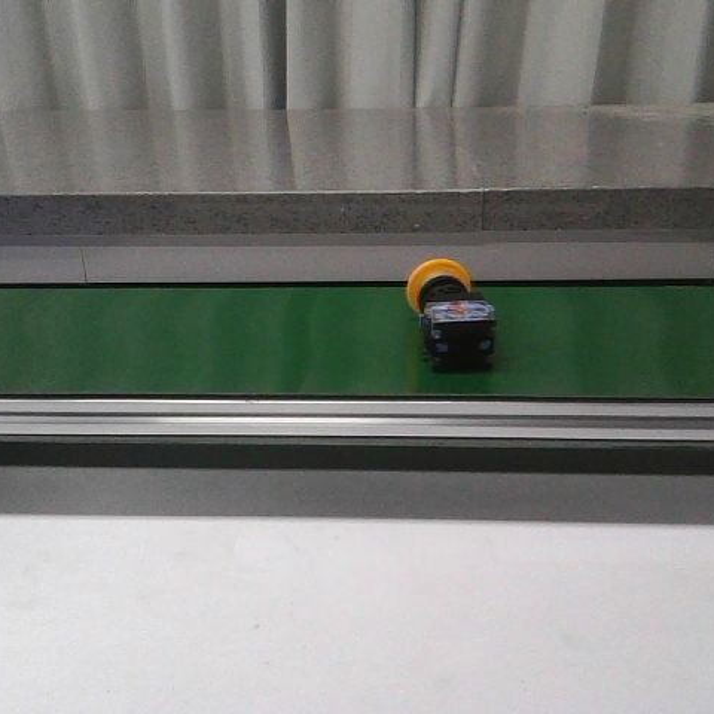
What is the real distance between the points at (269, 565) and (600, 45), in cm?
111.8
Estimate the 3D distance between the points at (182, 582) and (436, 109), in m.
1.030
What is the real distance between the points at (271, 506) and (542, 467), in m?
0.153
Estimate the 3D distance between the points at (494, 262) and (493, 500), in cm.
34.0
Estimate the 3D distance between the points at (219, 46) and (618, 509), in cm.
116.0
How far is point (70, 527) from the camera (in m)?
0.375
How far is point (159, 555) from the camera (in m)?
0.355
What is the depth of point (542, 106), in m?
1.232
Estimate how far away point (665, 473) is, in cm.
40.8
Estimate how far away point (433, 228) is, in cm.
66.9
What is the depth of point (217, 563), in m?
0.350
